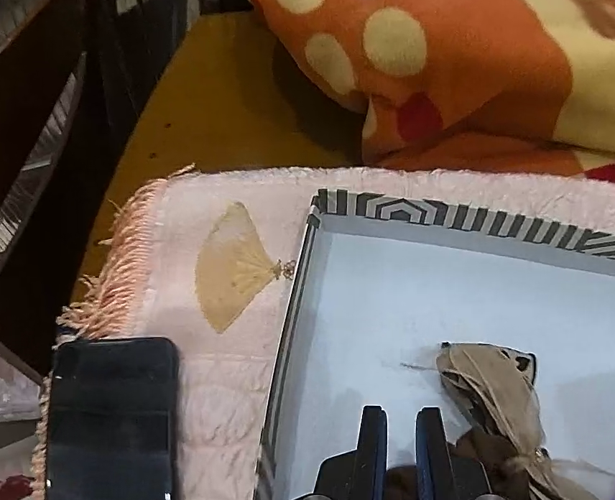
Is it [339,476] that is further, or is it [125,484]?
[125,484]

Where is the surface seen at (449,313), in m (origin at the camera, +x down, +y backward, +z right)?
(0.032, -0.215, 0.072)

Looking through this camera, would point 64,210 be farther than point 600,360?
Yes

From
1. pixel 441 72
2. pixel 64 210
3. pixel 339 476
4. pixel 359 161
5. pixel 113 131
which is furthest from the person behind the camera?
pixel 113 131

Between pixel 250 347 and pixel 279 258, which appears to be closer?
pixel 250 347

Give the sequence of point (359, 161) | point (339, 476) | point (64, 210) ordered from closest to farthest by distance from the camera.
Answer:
1. point (339, 476)
2. point (359, 161)
3. point (64, 210)

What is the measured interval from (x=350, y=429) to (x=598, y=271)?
17.1cm

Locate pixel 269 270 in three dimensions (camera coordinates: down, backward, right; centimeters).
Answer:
(1.1, -23.6, -2.0)

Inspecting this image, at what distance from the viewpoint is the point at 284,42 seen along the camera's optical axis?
229mm

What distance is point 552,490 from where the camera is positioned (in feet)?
0.436

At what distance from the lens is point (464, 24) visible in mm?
192

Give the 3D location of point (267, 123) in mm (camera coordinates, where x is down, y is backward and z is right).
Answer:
(-94, -323, -32)

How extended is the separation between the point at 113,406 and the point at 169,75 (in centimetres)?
29.6

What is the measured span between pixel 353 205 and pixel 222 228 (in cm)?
7.2

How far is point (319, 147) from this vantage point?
0.304 metres

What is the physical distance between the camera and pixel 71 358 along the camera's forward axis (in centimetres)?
20.8

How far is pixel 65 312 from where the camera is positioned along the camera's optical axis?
0.780 ft

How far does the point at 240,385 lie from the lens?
0.670 ft

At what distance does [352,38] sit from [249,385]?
0.578 feet

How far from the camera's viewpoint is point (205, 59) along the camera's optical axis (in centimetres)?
38.4

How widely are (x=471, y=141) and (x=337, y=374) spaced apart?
16.3cm

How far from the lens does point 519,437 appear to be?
14.6 cm

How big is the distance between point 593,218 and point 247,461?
23.0 centimetres
